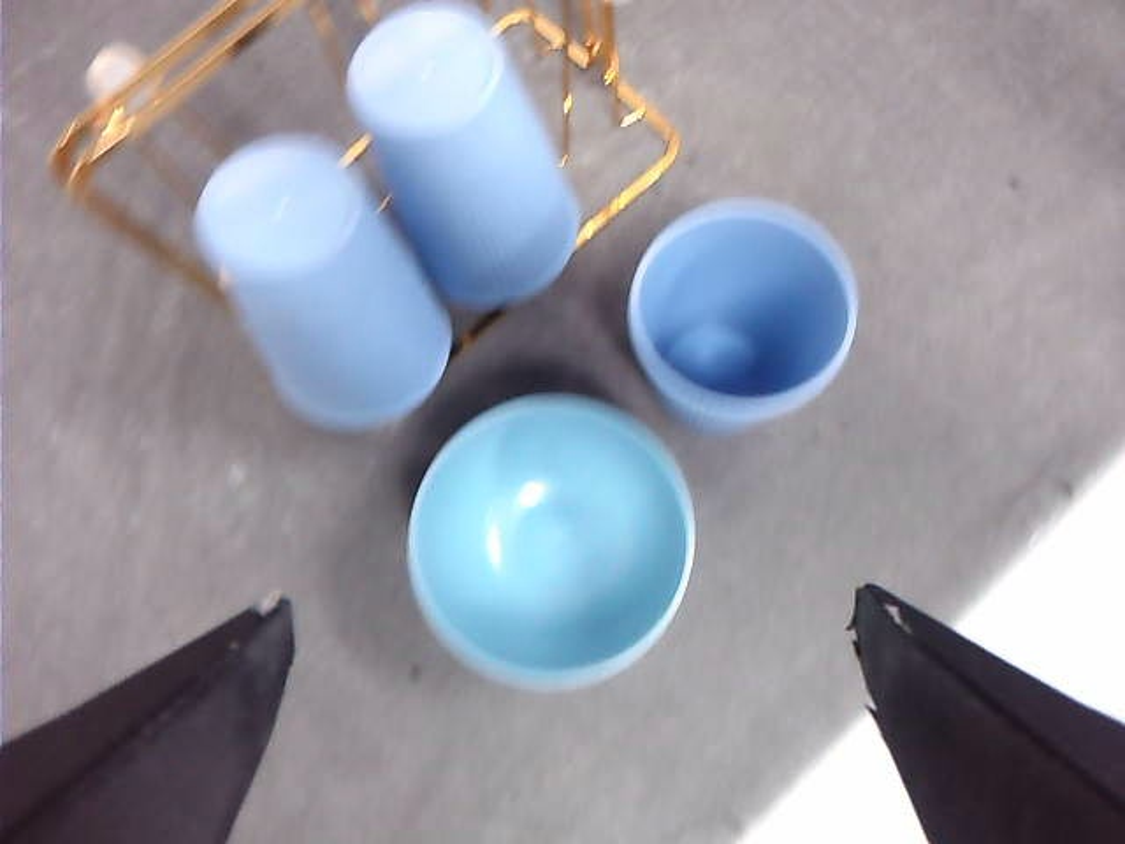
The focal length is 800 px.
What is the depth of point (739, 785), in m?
0.359
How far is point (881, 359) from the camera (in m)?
0.399
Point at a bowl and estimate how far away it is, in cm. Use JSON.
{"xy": [552, 523], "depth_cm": 38.3}
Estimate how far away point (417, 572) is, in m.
0.335
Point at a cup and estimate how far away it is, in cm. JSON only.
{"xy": [744, 303], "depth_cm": 37.2}
